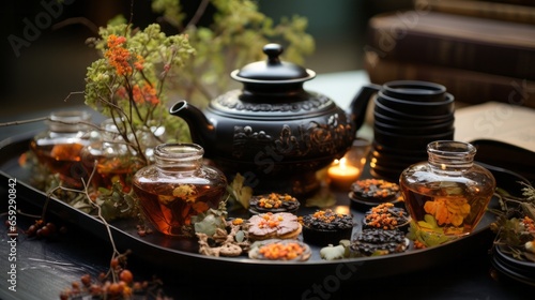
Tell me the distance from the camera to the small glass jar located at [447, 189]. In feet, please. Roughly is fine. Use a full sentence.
The distance from the camera to the small glass jar located at [447, 189] is 4 ft.

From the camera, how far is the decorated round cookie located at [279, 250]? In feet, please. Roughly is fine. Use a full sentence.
The decorated round cookie located at [279, 250] lies at roughly 4 ft from the camera.

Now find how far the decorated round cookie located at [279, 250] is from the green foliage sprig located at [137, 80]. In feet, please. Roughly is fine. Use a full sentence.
Taking depth into account, the green foliage sprig located at [137, 80] and the decorated round cookie located at [279, 250] are 1 ft apart.

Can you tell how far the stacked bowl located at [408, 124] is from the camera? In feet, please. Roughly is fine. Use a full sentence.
From the lens, the stacked bowl located at [408, 124] is about 4 ft away.

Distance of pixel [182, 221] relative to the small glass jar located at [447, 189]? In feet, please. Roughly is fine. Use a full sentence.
The segment joining the small glass jar located at [447, 189] and pixel [182, 221] has a length of 1 ft.

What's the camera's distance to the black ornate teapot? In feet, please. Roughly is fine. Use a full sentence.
Judging by eye, the black ornate teapot is 4 ft from the camera.

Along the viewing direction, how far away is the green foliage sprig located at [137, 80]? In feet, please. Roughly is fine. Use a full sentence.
The camera's distance to the green foliage sprig located at [137, 80] comes out to 4 ft.

